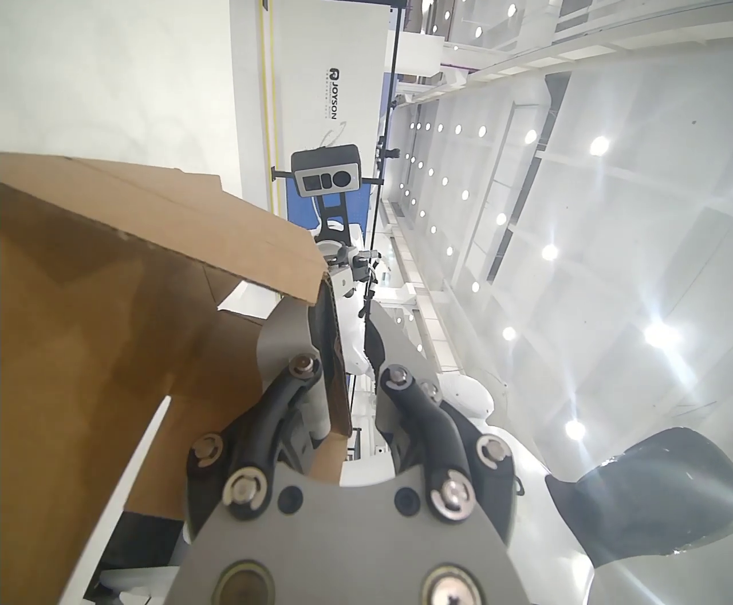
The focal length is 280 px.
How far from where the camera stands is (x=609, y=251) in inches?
145.59

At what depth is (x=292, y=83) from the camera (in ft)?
7.786

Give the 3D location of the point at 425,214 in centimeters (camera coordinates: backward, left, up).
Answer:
(-760.7, -210.9, 258.9)

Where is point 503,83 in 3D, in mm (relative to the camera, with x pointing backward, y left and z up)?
(-5072, -3010, 4391)

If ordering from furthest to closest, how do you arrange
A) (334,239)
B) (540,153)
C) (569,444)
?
(540,153) → (569,444) → (334,239)

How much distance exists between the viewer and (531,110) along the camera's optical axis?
467.2cm

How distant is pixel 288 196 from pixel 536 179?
4512 millimetres

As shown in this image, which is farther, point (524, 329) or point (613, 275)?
point (524, 329)

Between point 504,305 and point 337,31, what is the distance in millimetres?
4943

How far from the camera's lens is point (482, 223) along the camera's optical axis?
5863 mm

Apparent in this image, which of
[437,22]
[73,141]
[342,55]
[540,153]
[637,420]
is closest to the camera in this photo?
[73,141]

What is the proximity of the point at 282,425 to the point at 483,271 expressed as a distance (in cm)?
647.1

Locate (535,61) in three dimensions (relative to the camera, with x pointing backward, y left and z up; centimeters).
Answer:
(-386.6, -285.0, 377.3)

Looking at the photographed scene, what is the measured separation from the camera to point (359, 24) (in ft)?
6.923

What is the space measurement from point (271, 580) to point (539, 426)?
5942 mm

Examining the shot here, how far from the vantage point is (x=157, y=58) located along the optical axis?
290 millimetres

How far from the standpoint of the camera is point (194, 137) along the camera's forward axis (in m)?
0.400

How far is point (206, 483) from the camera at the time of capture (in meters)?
0.063

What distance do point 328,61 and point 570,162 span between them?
4147 mm

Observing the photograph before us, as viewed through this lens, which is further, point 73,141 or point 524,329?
point 524,329

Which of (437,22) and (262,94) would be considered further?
(437,22)

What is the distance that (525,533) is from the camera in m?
0.338

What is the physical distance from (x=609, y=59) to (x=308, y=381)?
608.9cm
